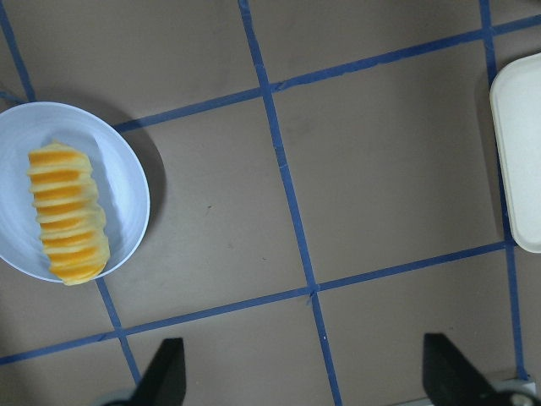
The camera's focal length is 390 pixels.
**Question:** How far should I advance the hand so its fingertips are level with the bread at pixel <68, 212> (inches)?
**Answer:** 9.7 in

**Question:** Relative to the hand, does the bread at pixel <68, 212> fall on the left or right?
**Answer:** left

